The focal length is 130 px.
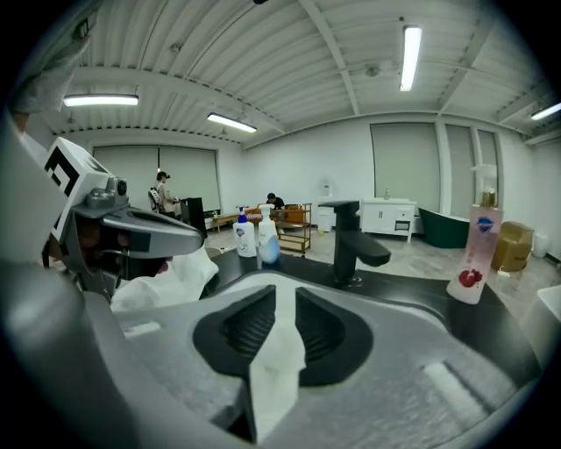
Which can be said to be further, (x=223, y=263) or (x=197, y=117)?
(x=197, y=117)

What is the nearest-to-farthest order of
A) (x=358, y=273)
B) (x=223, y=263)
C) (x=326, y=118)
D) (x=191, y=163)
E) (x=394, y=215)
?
(x=358, y=273) → (x=223, y=263) → (x=394, y=215) → (x=326, y=118) → (x=191, y=163)

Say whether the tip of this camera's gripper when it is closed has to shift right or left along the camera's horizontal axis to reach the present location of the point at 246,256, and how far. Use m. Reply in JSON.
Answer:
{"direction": "left", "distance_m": 0.108}

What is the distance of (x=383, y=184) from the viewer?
8.442 ft

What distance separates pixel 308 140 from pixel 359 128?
1353 mm

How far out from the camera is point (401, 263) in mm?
1445

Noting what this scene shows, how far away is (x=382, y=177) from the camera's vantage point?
254.7cm

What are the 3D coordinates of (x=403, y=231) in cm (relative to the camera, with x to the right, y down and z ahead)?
(232.0, 21.0, 206.5)

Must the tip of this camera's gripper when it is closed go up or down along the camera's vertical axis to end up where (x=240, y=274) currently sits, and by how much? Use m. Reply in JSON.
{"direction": "down", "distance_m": 0.083}

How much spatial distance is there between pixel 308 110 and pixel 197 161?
11.904ft

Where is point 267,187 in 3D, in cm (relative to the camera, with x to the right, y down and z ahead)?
(-51.5, -111.5, 429.3)

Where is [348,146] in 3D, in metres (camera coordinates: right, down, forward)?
(1.541, -1.764, 2.755)

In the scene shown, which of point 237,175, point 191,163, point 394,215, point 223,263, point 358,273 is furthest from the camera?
point 237,175

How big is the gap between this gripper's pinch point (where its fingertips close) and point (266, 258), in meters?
0.25

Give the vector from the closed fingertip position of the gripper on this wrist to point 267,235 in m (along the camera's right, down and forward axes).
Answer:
(-0.034, -0.016, 0.236)

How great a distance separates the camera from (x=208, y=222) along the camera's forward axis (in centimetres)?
378.2

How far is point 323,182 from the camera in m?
3.28

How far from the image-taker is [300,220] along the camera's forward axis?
11.877 feet

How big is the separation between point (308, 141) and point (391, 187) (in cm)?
235.2

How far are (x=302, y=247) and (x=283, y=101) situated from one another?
2879mm

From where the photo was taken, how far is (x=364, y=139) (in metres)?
2.52

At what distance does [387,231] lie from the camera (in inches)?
88.92

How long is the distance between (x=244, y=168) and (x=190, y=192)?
2.10 metres

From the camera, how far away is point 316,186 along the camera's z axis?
339.2 cm

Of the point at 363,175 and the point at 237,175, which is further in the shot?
the point at 237,175

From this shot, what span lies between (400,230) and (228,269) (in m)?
2.98
